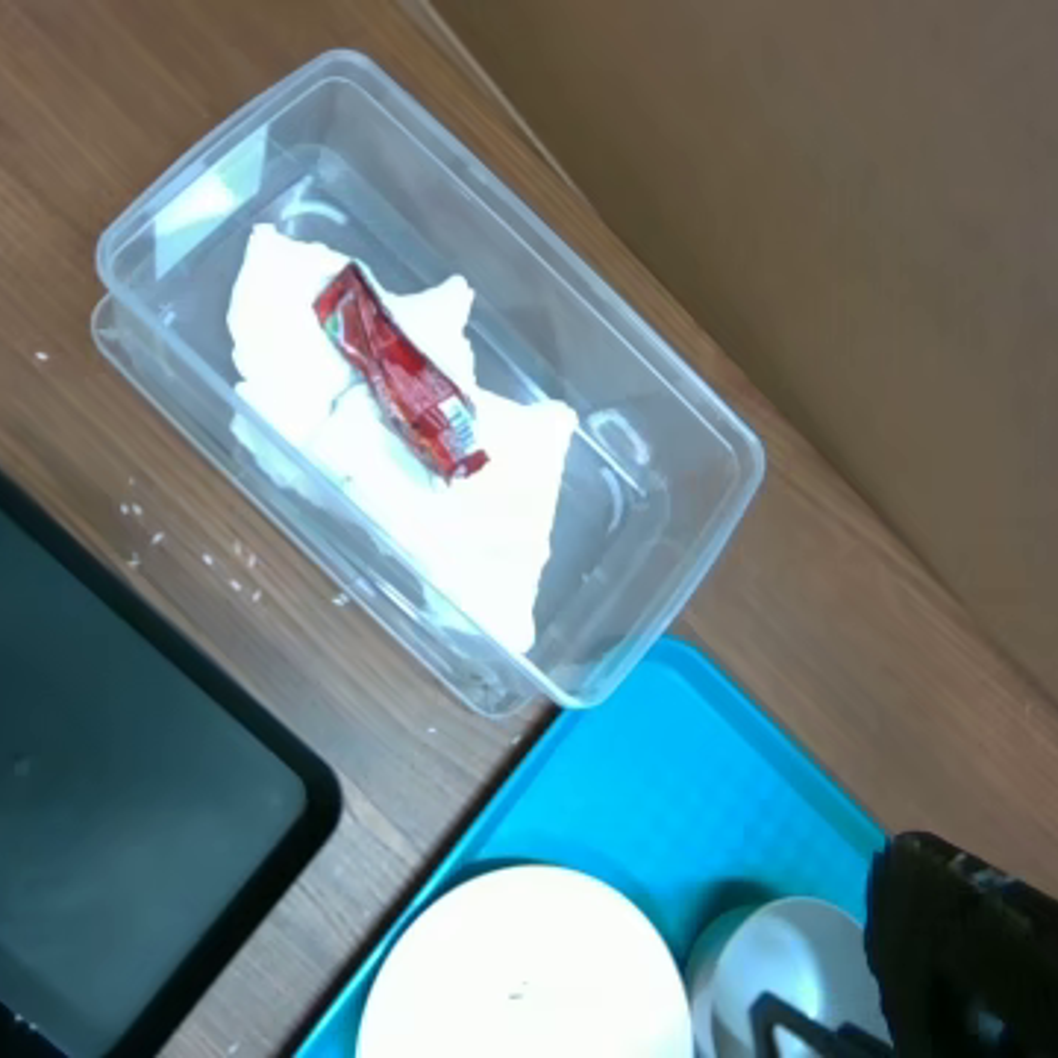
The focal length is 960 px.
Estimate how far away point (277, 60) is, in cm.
58.7
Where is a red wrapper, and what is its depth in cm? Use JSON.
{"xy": [424, 401], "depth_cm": 53.0}
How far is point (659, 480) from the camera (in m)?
0.58
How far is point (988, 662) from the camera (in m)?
0.67
